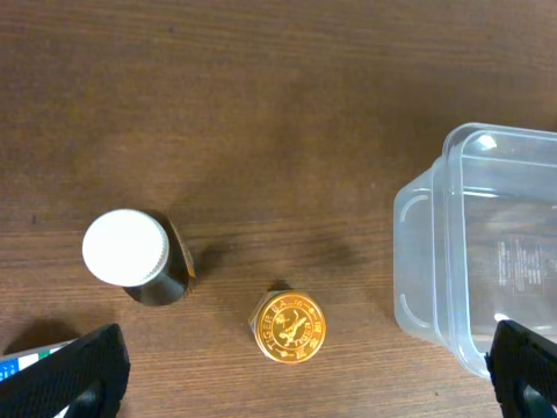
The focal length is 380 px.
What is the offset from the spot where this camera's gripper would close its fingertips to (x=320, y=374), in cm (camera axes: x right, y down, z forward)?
(2.2, 7.9, 16.1)

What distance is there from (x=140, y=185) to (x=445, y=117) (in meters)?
0.250

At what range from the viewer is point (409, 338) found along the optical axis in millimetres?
268

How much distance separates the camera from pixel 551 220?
30.3 cm

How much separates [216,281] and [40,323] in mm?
108

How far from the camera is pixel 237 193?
27.7 cm

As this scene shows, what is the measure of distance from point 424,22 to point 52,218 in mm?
339

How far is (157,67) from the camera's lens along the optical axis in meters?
0.291

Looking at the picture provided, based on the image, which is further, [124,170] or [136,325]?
[124,170]

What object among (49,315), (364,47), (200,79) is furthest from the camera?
(364,47)

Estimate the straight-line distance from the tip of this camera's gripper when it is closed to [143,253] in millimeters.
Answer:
86

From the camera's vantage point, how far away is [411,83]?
0.316 metres

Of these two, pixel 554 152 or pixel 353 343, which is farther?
pixel 353 343

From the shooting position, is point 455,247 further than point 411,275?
No

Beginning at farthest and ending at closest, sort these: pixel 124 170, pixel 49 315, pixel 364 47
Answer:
1. pixel 364 47
2. pixel 124 170
3. pixel 49 315

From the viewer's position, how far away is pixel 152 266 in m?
0.154

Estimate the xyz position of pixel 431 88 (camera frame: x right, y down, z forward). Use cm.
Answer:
(13.3, -10.5, 31.8)

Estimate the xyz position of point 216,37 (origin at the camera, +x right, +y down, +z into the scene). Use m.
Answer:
(-0.048, -0.135, 0.303)

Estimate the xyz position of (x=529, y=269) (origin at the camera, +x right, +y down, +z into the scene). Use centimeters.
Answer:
(20.6, 5.0, 29.1)

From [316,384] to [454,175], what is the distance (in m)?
0.165

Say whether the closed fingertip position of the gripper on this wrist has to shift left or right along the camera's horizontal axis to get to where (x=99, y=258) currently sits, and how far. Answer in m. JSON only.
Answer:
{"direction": "left", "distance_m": 0.076}

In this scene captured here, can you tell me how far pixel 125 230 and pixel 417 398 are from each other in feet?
0.752

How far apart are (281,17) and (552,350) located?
312 mm

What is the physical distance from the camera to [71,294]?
0.250 metres

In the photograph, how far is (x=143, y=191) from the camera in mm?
270

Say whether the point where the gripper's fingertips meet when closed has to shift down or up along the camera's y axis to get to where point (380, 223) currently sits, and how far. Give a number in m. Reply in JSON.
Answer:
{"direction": "up", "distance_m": 0.023}

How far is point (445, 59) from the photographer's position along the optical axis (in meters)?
0.326
